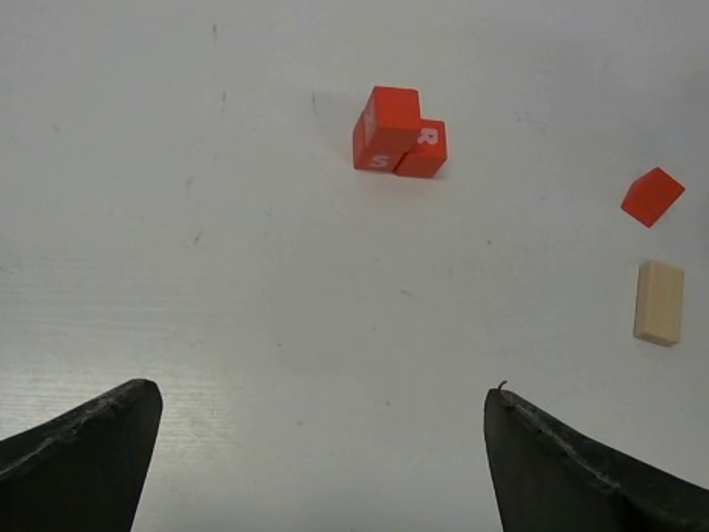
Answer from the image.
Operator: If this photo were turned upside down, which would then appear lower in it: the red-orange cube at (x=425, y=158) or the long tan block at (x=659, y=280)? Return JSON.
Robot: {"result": "the red-orange cube"}
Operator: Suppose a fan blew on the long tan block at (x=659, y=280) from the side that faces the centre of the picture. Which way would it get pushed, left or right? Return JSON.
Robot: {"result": "right"}
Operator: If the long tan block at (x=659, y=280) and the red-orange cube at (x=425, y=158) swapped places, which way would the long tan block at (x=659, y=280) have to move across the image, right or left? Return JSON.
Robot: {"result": "left"}
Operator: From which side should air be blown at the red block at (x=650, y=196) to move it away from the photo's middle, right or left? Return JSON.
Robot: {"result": "left"}
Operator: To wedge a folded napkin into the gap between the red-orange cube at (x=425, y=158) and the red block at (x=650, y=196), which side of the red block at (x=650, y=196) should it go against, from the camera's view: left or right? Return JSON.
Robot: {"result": "left"}
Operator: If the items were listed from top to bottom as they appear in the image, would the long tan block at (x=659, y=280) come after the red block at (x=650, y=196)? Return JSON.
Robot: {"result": "yes"}
